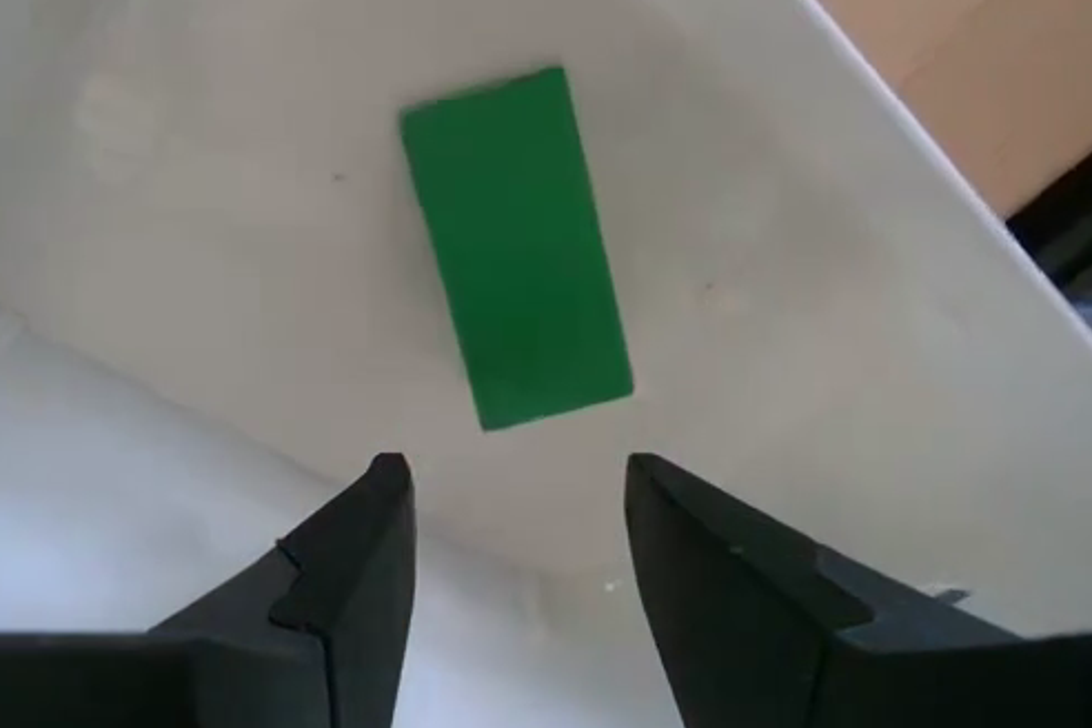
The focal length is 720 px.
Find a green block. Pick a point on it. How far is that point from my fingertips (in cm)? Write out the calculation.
Where the fingertips would meet: at (510, 490), depth ≈ 11.0 cm
Green block: at (493, 136), depth ≈ 12.3 cm
Ahead = object depth - fingertip depth = 12.3 - 11.0 = 1.3 cm
Right of the fingertips ≈ -0.1 cm
Down from the fingertips ≈ -5.8 cm
Straight-line distance = √(ahead² + right² + down²) = √(1.3² + (-0.1)² + (-5.8)²) = 5.9 cm
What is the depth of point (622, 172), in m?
0.134
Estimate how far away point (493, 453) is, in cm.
17.0
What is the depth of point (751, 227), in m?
0.141
